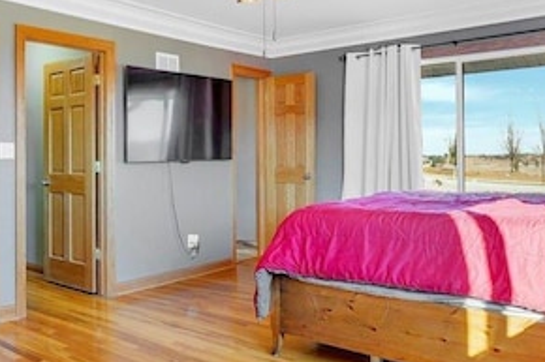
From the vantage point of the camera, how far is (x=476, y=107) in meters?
5.22

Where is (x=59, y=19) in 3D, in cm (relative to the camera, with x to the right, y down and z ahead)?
(-160, -121, 399)

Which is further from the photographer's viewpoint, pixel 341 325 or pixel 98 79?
pixel 98 79

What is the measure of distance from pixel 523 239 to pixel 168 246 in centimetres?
315

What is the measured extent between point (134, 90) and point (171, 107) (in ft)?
1.43

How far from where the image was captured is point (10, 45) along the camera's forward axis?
12.1 feet

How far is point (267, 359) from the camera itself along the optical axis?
3.18 m

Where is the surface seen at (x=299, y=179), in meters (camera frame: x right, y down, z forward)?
(0.24, -0.02, 5.96)

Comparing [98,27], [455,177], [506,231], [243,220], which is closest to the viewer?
[506,231]

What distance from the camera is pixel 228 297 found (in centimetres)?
456

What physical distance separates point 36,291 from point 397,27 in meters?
3.96

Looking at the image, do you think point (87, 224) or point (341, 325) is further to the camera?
point (87, 224)

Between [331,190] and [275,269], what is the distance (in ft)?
9.25

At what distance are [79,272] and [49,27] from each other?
80.0 inches

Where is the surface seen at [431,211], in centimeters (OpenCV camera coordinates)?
(75, 14, 296)

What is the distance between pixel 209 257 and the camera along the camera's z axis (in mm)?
5515

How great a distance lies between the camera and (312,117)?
5862 millimetres

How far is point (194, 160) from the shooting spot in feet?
17.0

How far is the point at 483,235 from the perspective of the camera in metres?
2.70

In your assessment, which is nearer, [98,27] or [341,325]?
[341,325]

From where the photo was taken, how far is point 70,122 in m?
4.61

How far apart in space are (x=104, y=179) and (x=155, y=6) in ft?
4.87

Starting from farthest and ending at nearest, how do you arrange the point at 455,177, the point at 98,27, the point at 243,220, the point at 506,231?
the point at 243,220, the point at 455,177, the point at 98,27, the point at 506,231
